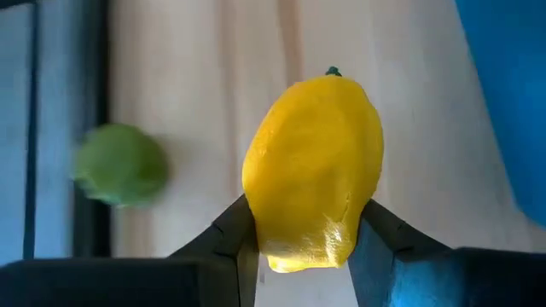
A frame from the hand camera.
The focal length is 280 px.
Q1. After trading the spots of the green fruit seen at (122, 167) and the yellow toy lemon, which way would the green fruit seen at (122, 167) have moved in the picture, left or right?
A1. right

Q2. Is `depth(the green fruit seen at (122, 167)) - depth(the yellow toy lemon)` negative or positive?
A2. positive

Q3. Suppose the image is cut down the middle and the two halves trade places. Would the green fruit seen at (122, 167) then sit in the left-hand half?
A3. no

